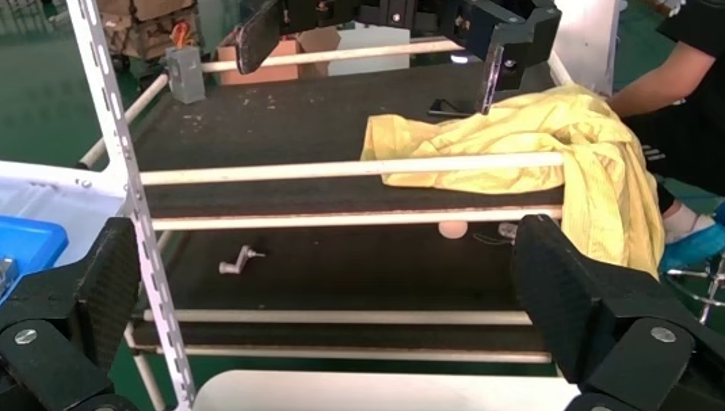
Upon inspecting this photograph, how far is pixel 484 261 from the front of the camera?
1.576m

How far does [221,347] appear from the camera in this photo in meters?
1.412

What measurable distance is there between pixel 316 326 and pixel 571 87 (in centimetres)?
78.4

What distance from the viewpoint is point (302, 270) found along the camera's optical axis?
61.84 inches

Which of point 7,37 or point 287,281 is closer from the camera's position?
point 287,281

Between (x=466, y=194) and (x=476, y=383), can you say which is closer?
(x=476, y=383)

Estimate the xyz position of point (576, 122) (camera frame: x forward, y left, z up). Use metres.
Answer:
(1.137, -0.389, 0.152)

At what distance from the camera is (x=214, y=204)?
47.24 inches

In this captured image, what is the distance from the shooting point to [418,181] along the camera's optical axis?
3.881 ft

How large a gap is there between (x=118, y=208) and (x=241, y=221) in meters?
0.567

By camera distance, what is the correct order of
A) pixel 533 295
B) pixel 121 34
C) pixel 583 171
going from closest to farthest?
pixel 533 295, pixel 583 171, pixel 121 34

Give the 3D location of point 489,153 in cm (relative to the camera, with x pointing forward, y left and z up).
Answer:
(113.8, -23.3, 9.6)

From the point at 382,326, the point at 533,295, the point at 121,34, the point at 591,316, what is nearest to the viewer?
the point at 591,316

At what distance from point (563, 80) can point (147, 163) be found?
1.005 m

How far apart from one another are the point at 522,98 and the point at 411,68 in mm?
547

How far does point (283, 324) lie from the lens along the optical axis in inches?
57.59

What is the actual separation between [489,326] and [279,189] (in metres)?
0.602

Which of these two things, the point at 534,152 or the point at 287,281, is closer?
the point at 534,152

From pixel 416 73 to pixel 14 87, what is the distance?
3608mm

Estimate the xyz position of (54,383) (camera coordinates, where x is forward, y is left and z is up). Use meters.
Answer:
(0.087, 0.048, -0.028)

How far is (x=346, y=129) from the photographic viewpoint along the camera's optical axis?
140.2 centimetres

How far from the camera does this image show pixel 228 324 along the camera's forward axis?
146.4 centimetres

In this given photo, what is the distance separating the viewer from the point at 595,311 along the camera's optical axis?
4.93 inches
